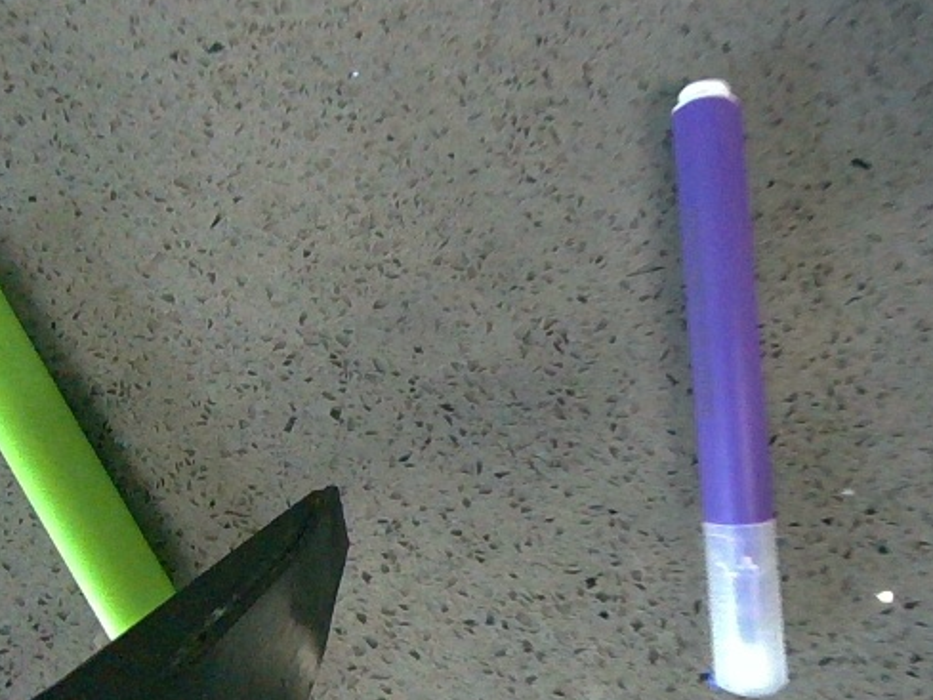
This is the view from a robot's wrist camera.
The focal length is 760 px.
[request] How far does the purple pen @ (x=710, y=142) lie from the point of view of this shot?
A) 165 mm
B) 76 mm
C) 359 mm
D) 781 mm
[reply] A
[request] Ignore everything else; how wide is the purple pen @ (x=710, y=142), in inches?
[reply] 0.6 in
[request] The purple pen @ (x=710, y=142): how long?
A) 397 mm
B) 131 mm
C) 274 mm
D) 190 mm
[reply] B
